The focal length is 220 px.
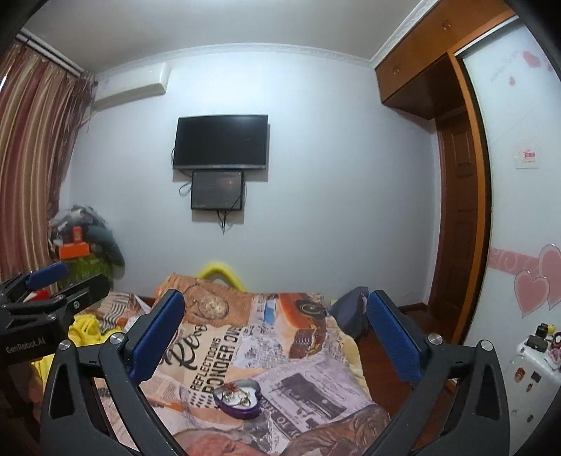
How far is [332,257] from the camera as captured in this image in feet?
5.659

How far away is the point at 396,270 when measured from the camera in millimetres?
1790

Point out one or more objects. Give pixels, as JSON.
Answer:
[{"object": "white cabinet", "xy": [536, 361]}]

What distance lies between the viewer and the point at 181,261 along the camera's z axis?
64.91 inches

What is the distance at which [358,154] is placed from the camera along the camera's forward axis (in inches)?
65.23

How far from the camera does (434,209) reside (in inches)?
69.29

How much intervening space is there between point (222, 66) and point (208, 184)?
1.147m

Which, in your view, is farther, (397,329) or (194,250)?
(194,250)

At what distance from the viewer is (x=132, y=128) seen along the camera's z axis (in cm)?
150.5

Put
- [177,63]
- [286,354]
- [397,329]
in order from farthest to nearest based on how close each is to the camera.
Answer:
[177,63], [286,354], [397,329]

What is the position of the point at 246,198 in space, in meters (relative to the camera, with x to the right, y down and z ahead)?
(-0.208, -0.255, 1.636)

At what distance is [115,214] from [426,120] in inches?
127.04

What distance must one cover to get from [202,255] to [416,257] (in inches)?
78.22

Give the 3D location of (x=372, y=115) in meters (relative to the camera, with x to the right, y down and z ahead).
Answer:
(0.903, -1.064, 1.630)

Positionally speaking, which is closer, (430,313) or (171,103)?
(171,103)

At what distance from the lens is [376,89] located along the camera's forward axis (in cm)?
160.5

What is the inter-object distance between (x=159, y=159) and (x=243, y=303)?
1.375 meters

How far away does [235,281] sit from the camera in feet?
5.446
